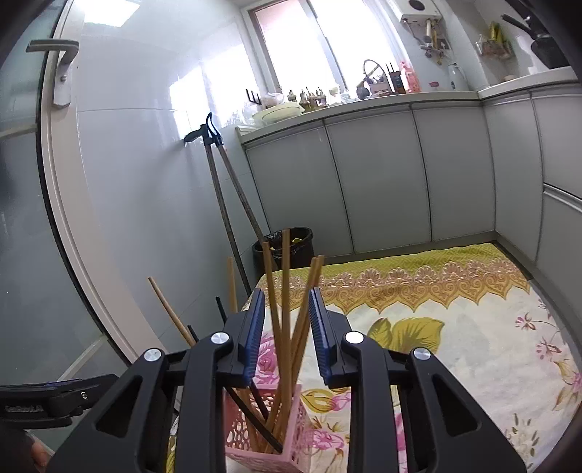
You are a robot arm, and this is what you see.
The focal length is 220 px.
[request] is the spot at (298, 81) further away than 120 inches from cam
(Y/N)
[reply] N.
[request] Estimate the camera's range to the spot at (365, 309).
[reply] About 36.4 centimetres.
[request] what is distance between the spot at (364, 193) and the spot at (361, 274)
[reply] About 60.1 centimetres.
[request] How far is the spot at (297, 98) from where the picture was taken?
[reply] About 136.6 centimetres.
